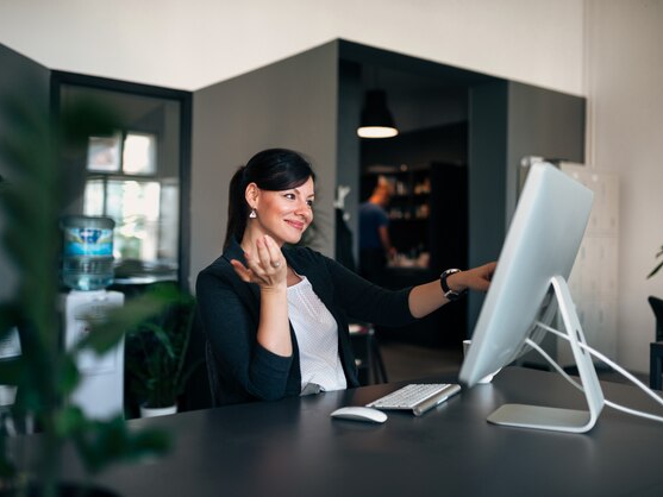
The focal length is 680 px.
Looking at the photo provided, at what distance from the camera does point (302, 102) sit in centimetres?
449

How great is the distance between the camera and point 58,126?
1.53 feet

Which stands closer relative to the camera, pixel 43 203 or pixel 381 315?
pixel 43 203

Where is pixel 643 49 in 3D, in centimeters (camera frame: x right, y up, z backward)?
(315, 202, -690)

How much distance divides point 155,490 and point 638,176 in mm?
6827

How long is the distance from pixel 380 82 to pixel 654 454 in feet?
29.1

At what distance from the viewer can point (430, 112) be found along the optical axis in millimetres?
10356

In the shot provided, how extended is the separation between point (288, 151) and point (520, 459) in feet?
4.03

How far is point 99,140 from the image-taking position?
1.64 feet

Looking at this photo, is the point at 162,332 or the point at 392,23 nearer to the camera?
the point at 162,332

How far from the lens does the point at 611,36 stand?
716 cm

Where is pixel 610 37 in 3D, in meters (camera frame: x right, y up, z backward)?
(2.93, 2.22, -7.17)

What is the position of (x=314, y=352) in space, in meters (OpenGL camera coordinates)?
(-0.05, -0.32, -2.04)

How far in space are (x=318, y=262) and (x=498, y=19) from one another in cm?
507

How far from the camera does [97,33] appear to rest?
14.5 feet

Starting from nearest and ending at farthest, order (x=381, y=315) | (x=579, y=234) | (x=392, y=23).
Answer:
(x=579, y=234)
(x=381, y=315)
(x=392, y=23)

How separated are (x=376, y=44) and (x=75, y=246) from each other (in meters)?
3.05

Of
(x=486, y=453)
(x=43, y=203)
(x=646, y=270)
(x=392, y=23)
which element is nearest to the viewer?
(x=43, y=203)

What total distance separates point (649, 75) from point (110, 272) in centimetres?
558

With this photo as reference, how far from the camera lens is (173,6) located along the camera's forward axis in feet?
15.6

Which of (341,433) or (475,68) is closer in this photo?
(341,433)

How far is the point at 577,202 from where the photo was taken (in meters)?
1.37

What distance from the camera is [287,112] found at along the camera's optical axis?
4530mm
